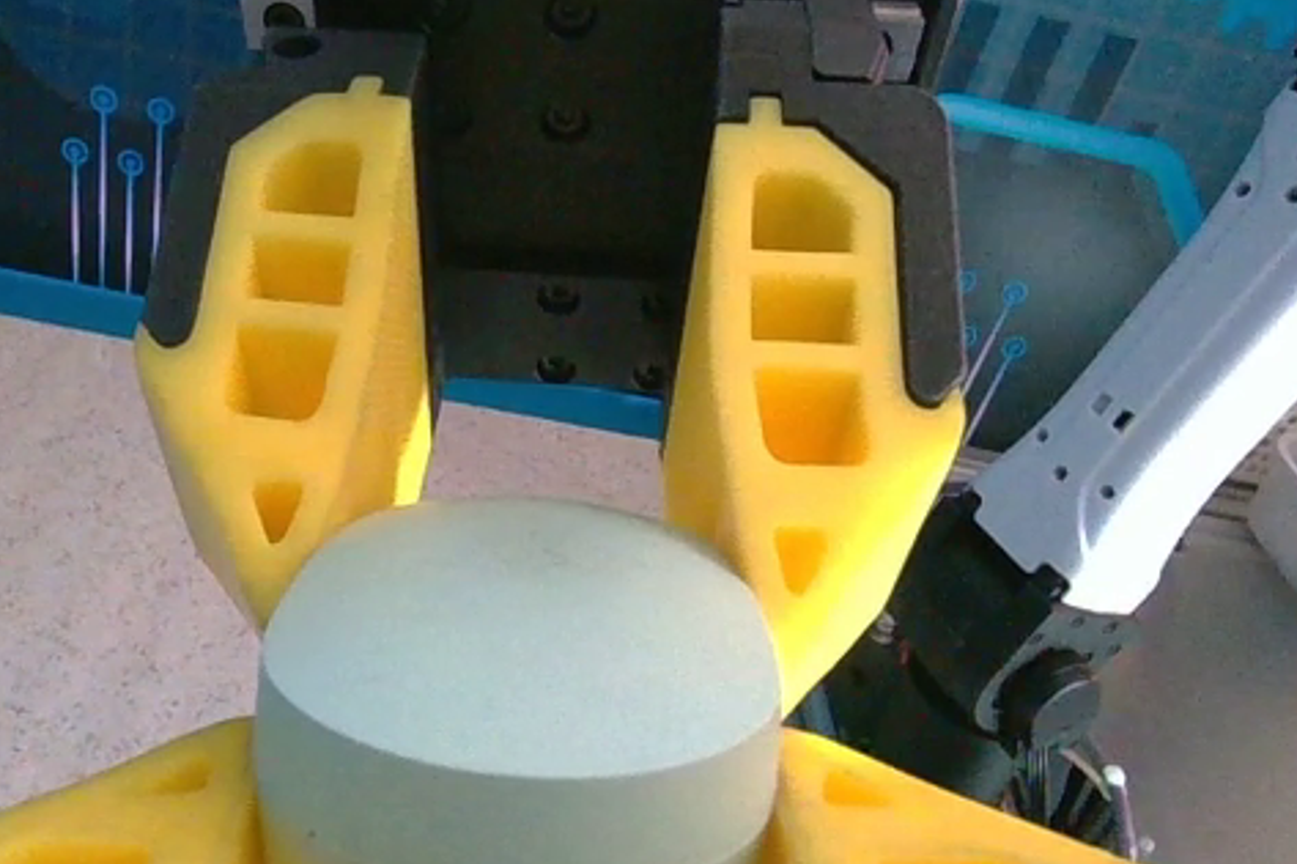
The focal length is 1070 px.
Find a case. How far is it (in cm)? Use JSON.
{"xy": [514, 777], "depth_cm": 6.2}
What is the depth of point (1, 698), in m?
0.446
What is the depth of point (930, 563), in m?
0.439
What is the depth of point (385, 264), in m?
0.111
